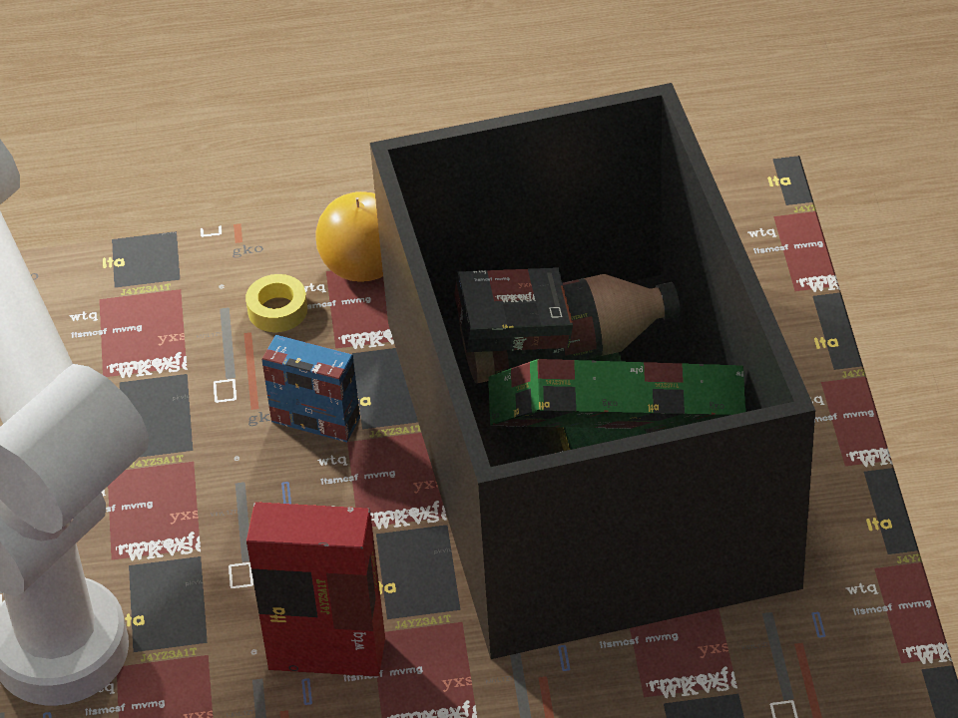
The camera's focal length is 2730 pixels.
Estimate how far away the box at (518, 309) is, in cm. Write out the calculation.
Physical size ≈ 9.0 cm
Edge pixels: (458, 312), (568, 307)
Size in pixels = √((568 - 458)² + (312 - 307)²) = 110 px
Distance = focal length × physical size / size in pixels = 2730 × 9.0 / 110 = 223.4 cm
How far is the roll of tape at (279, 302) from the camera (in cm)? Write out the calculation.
Physical size ≈ 5.1 cm
Edge pixels: (248, 307), (305, 299)
Size in pixels = √((305 - 248)² + (307 - 299)²) = 58 px
Distance = focal length × physical size / size in pixels = 2730 × 5.1 / 58 = 240.1 cm
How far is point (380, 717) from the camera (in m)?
2.140
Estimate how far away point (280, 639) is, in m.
2.142
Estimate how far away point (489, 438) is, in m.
2.325
